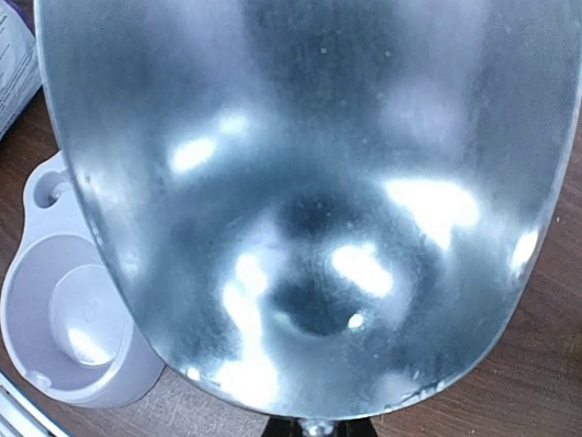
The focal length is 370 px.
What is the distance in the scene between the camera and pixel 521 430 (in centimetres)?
24.7

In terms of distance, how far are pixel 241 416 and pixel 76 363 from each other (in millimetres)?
152

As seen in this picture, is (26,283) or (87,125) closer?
(87,125)

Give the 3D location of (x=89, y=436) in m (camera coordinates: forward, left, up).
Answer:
(0.259, 0.181, -0.193)

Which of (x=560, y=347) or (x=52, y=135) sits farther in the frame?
(x=52, y=135)

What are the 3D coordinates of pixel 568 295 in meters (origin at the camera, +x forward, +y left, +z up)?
(0.279, -0.260, -0.076)

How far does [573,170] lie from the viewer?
1.031 ft

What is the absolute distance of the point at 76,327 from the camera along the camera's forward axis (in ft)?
0.934

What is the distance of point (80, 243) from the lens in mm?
267

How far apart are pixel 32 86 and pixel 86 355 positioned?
0.296 meters

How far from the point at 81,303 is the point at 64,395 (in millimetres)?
90

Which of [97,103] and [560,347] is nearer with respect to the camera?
[97,103]

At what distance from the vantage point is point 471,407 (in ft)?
0.846

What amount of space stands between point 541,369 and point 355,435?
298 millimetres

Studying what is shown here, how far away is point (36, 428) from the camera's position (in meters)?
0.259

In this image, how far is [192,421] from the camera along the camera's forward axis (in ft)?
0.867

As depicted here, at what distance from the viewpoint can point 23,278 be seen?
0.857 ft

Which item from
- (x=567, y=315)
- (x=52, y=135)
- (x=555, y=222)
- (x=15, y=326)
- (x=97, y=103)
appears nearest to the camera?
(x=97, y=103)

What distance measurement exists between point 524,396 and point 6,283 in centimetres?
45.5

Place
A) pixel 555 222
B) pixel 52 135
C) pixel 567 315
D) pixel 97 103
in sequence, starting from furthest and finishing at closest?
1. pixel 52 135
2. pixel 555 222
3. pixel 567 315
4. pixel 97 103

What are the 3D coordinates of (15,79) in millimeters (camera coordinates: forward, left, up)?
(304, 296, 144)

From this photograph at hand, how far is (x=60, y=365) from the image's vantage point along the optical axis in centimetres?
26.2

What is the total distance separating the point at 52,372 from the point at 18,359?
0.031m
